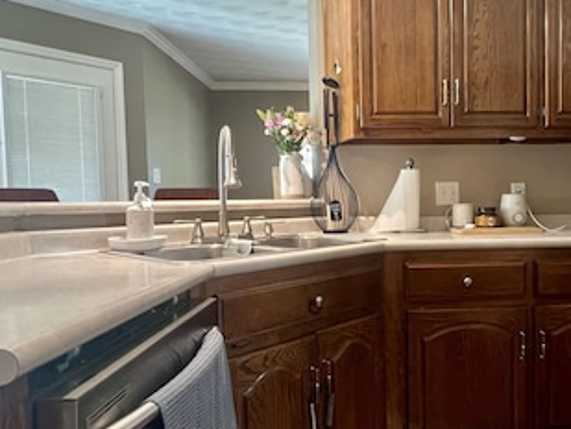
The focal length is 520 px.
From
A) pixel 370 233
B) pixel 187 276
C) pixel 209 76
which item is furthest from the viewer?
pixel 209 76

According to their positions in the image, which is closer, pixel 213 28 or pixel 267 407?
pixel 267 407

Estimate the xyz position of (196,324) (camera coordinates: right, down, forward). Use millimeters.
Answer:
(-185, 250, 1248)

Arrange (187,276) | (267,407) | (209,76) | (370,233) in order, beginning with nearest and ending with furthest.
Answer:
(187,276) → (267,407) → (370,233) → (209,76)

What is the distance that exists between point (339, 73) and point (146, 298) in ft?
5.51

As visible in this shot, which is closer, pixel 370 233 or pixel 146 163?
pixel 370 233

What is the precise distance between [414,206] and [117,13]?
3097 millimetres

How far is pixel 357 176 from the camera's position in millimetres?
2542

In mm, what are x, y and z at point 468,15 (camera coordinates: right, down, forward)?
(783, -846, 2128)

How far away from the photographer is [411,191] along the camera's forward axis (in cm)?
230

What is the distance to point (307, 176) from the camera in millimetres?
2563

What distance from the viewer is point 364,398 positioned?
71.1 inches

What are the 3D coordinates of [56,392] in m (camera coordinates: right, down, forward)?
(-0.28, 0.23, 0.73)

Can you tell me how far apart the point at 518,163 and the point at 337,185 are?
2.99 feet

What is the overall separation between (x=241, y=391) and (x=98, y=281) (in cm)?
51

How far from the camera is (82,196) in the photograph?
448 centimetres

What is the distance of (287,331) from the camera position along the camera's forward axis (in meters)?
1.55

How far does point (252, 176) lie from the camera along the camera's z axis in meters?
7.24

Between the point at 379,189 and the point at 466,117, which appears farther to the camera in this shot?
the point at 379,189

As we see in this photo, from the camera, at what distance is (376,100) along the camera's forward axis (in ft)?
7.17

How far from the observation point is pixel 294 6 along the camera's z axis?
3889 millimetres

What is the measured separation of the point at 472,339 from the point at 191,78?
4.97 m

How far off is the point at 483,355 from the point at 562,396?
35 centimetres
